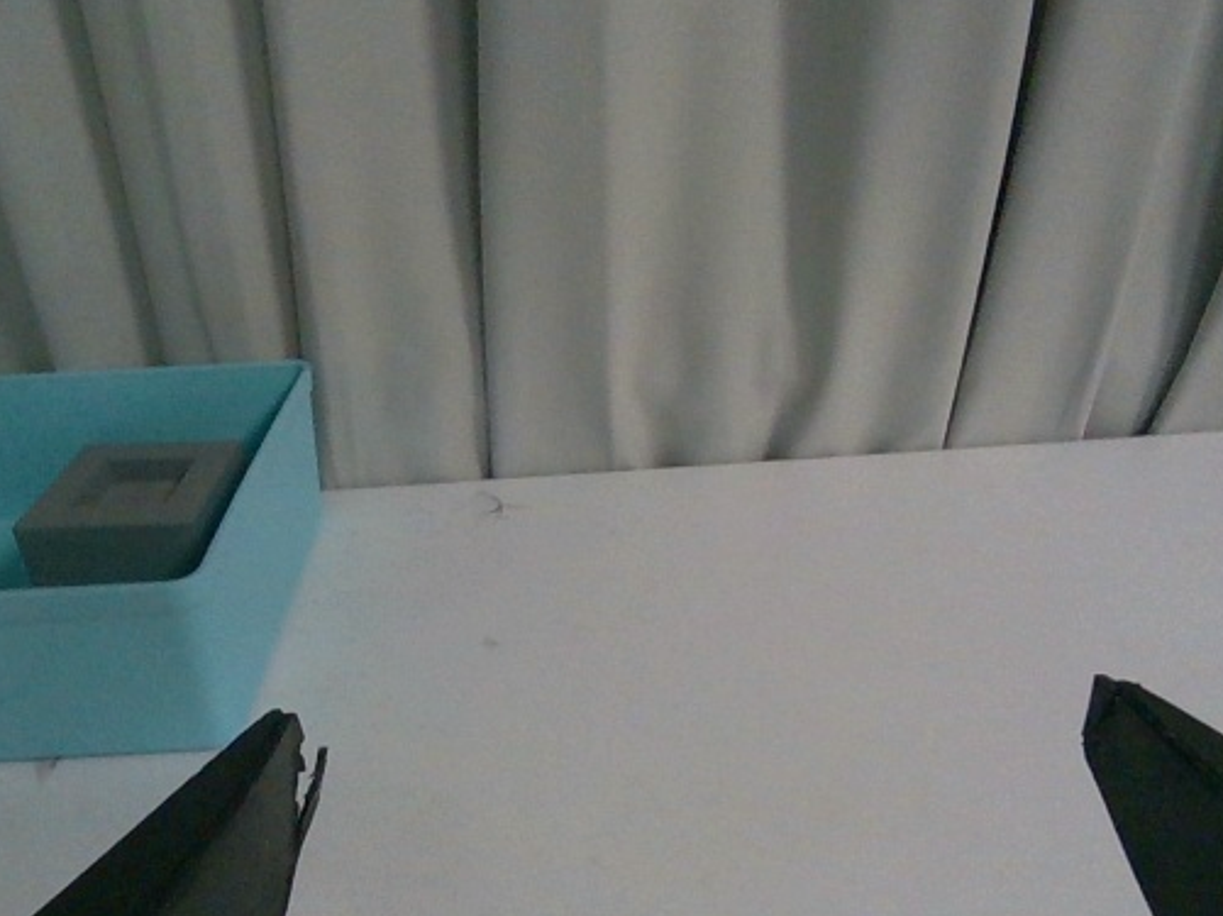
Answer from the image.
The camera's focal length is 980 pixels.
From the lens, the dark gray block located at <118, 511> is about 493mm away.
